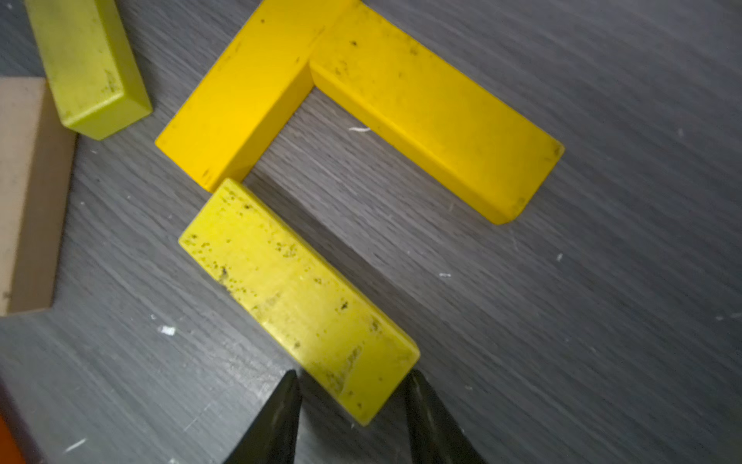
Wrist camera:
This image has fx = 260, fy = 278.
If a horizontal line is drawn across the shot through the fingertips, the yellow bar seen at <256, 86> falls above it.
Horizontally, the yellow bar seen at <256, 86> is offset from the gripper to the left.
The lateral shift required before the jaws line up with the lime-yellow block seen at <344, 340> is 0.6 cm to the left.
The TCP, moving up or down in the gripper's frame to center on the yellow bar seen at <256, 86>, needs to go 9.1 cm up.
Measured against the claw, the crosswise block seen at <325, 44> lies left.
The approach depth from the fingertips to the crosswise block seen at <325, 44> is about 5.3 cm.
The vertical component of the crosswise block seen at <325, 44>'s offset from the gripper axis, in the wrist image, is 10.4 cm up.
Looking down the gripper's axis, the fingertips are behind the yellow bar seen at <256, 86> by 4.7 cm.
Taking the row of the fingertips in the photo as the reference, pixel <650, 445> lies below it.
